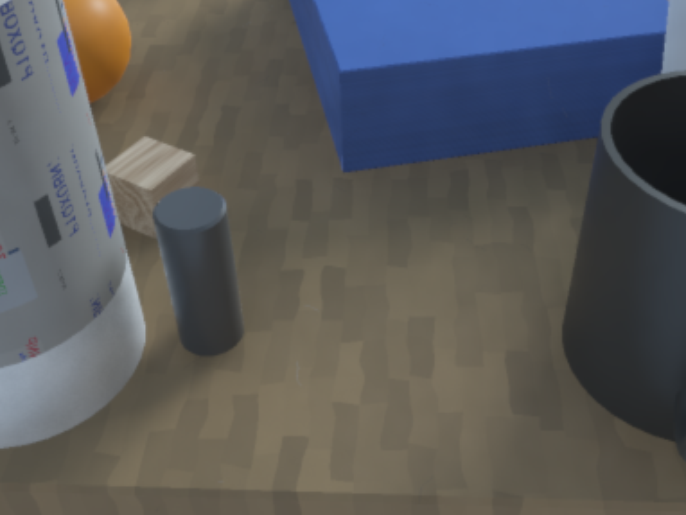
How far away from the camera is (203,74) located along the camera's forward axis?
0.485 metres

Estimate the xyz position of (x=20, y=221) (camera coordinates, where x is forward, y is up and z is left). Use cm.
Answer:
(25.2, 1.1, 9.3)

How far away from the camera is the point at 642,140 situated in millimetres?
308

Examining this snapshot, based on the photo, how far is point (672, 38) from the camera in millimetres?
354

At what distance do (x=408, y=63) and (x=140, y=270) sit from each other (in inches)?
5.77

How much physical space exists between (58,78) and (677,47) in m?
0.246

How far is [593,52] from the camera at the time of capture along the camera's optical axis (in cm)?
39.4

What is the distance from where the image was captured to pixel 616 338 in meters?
0.288

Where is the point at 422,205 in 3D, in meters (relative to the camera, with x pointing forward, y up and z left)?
(0.396, 0.024, -0.037)

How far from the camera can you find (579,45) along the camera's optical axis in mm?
390

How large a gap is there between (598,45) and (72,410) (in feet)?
0.894

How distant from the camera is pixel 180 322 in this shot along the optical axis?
32.5 centimetres

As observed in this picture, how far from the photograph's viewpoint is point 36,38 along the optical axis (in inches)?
9.16
